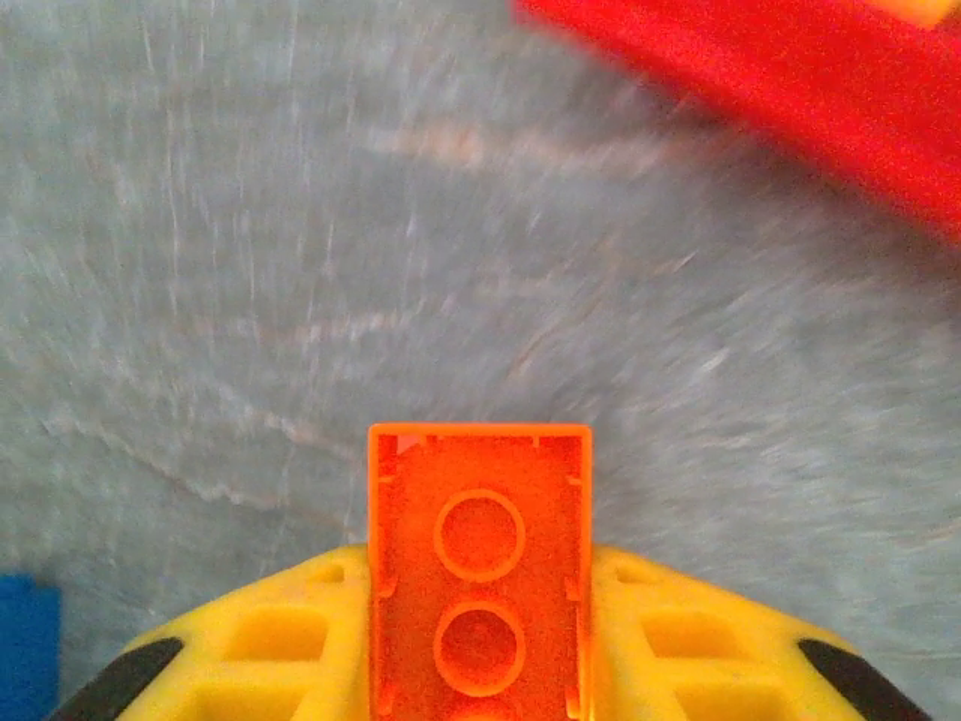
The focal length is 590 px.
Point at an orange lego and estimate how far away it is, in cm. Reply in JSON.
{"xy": [478, 506], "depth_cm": 8.4}
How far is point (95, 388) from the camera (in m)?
0.16
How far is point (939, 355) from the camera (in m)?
0.13
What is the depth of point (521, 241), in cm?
14.8
